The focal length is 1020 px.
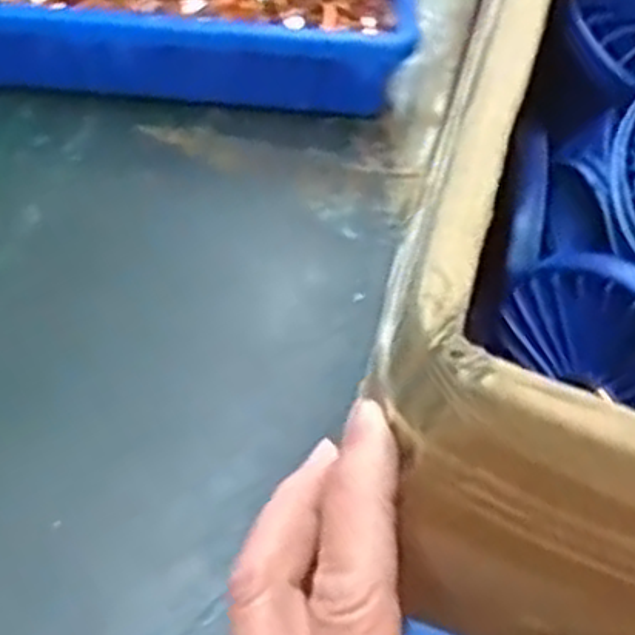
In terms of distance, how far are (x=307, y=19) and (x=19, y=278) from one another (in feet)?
0.716

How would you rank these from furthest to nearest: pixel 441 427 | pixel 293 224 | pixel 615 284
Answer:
pixel 293 224, pixel 615 284, pixel 441 427

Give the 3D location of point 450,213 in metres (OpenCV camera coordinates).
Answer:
(0.032, -0.025, 0.247)

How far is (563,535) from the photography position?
0.249 m

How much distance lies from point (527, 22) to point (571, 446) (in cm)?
12.3

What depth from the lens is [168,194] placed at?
55.4 centimetres

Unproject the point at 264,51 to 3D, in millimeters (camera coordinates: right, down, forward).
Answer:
(-30, -151, 580)

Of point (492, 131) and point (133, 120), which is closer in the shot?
point (492, 131)

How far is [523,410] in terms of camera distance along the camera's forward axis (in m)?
0.219

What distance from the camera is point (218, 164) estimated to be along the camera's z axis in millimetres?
576

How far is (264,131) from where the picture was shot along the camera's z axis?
1.972 ft

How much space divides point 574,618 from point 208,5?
0.417 meters

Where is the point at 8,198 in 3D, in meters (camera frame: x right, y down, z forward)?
(-0.166, -0.064, 0.542)

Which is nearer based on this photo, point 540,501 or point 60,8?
point 540,501

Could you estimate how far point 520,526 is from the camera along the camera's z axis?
0.251 metres

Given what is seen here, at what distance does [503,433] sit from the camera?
22.6 cm

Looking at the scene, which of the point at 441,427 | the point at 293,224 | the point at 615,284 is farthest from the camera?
the point at 293,224

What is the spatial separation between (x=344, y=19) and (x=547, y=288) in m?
0.354

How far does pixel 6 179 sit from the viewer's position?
553 mm

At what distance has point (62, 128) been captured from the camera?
0.587 metres

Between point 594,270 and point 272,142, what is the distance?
0.355 meters

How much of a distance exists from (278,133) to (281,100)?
2.2cm
